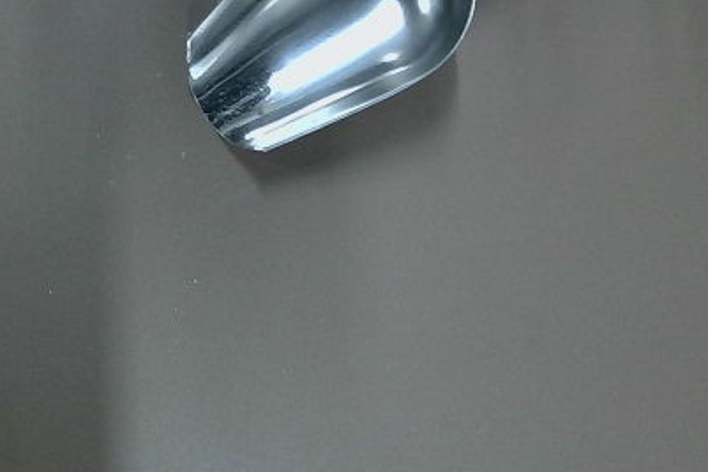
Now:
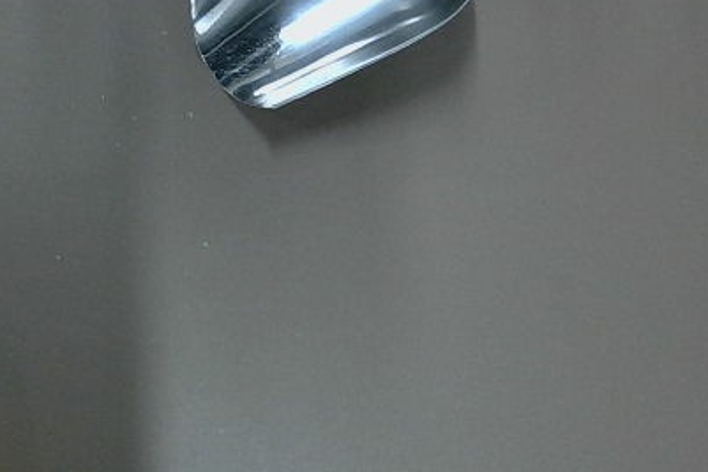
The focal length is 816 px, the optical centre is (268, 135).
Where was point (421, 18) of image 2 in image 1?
[406, 68]
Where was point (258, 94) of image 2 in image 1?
[249, 138]
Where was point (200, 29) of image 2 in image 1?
[194, 73]
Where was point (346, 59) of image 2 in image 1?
[335, 105]
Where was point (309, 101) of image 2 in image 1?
[298, 144]
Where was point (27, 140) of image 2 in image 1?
[22, 176]
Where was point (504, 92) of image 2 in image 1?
[483, 139]
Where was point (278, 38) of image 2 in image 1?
[268, 82]
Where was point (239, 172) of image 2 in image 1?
[229, 211]
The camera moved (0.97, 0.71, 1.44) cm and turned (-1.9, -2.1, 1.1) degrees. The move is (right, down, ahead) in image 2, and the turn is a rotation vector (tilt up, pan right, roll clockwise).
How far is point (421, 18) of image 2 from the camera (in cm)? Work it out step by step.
Match in image 1: (406, 68)
Lens distortion: small
With the camera's turn undone = (406, 68) rotated by (1.9, 2.1, -1.1) degrees = (436, 37)
Disparity in y = 37 - 18 = 19 px
Pixels from centre = 37 - 135 = -98 px
Depth = (focal length * move down - pixels from centre * move ahead) / disparity = (816 * 0.71 - (-98) * 1.44) / 19 = (579.36 - (-141.12)) / 19 = 720.48 / 19 = 37.9 cm
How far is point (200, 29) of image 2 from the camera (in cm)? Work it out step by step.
Match in image 1: (194, 73)
Lens distortion: small
With the camera's turn undone = (194, 73) rotated by (1.9, 2.1, -1.1) degrees = (222, 47)
Disparity in x = 222 - 200 = 22 px
Pixels from centre = 222 - 268 = -46 px
Depth = (focal length * move right - pixels from centre * move ahead) / disparity = (816 * 0.97 - (-46) * 1.44) / 22 = (791.52 - (-66.24)) / 22 = 857.76 / 22 = 39.0 cm
